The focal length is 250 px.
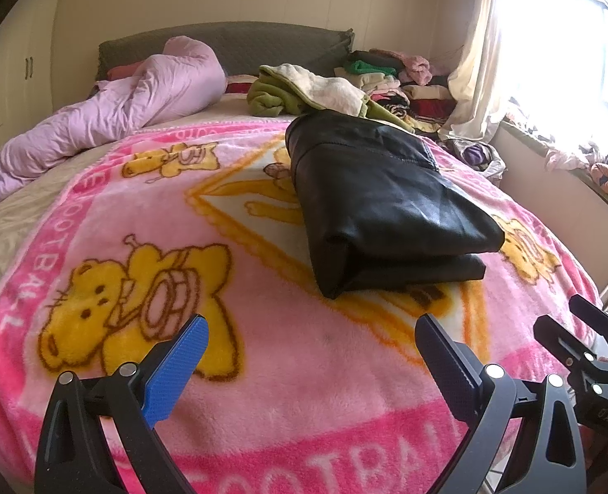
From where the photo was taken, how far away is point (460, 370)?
0.07 metres

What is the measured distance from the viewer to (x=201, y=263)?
23.9 centimetres

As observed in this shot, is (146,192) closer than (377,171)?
No

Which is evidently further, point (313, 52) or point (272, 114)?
point (313, 52)

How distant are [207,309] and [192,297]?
2.1cm

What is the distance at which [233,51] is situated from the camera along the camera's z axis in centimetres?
146.6

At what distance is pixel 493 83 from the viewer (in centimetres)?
116.9

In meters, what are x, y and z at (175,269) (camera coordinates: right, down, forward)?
(-0.127, 0.023, 0.229)

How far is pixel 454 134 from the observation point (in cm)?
148.9

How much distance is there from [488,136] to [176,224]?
2.13 metres

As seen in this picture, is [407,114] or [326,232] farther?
[407,114]

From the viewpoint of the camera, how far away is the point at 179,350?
0.273 ft

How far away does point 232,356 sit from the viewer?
6.56 inches

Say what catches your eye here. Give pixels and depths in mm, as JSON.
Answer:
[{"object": "black leather-like garment", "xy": [377, 207], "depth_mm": 194}, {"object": "pink cartoon blanket", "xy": [269, 377], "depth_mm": 158}, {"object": "crumpled lilac duvet", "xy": [117, 112], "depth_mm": 573}]

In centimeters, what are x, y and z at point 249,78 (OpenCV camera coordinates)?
(-39.8, -121.0, 151.4)

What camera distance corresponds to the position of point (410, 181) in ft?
0.75

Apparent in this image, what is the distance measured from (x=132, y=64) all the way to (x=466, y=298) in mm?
2347

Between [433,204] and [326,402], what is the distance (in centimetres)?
18.8
